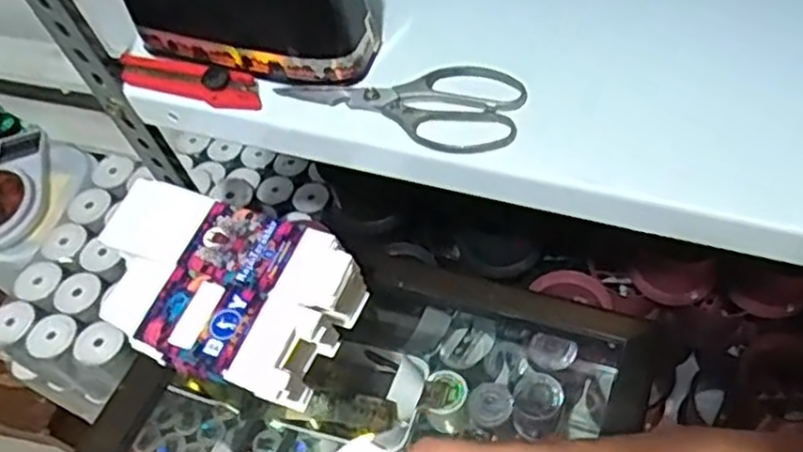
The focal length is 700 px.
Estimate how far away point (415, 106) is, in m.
0.548
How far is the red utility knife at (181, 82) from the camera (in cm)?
57.5
